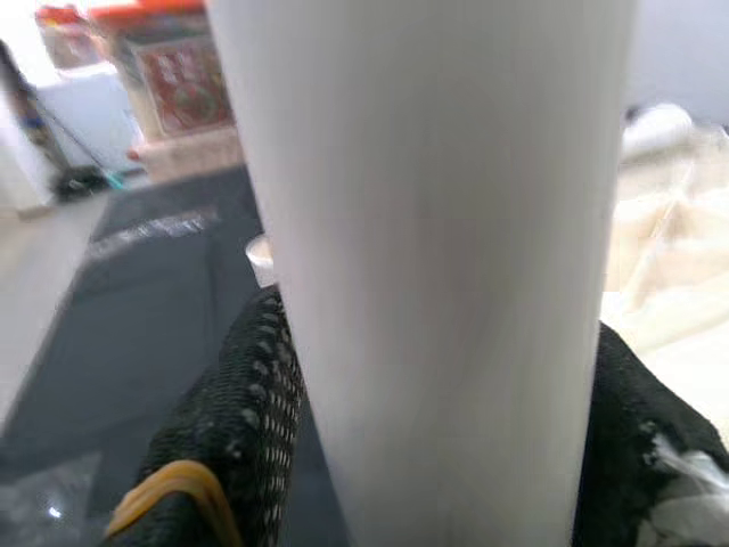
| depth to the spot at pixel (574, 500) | 62 millimetres |
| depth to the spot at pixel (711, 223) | 382 millimetres |
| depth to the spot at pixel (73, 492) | 254 millimetres |
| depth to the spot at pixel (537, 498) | 58 millimetres |
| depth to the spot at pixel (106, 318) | 408 millimetres |
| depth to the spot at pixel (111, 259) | 515 millimetres |
